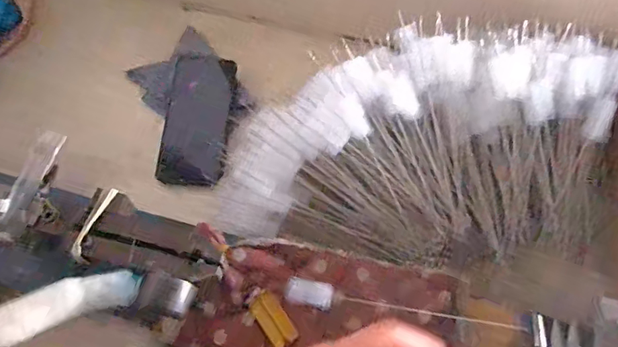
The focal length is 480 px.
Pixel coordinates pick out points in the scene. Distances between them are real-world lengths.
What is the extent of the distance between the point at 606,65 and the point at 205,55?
44.1 cm

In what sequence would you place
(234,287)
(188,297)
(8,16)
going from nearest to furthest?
(188,297), (234,287), (8,16)

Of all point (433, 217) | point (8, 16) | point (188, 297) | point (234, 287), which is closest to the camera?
point (188, 297)

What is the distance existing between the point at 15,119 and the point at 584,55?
755 mm

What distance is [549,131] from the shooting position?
0.48 metres

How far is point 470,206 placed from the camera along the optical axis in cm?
49.5

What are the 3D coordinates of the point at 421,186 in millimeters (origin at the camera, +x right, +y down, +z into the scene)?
(111, 12, 478)

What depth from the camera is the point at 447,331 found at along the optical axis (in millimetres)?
448

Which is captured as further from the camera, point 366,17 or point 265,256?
point 366,17

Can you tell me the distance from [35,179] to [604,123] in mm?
529

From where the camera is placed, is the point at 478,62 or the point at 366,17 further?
the point at 366,17

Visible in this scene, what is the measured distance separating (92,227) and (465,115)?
1.139 ft

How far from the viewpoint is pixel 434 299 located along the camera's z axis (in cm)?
44.7

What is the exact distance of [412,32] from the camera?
0.43 meters

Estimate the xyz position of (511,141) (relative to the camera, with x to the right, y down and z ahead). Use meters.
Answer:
(0.202, -0.032, 0.482)

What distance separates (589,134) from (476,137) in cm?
11.2

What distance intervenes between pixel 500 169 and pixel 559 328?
0.504 ft

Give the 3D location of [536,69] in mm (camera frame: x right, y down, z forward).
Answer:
(216, -100, 455)

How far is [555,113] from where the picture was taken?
47.1 centimetres

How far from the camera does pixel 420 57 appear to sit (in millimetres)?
432

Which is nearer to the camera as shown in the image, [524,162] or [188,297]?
[188,297]

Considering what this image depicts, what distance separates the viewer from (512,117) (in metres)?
0.47

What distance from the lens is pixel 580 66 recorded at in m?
0.48
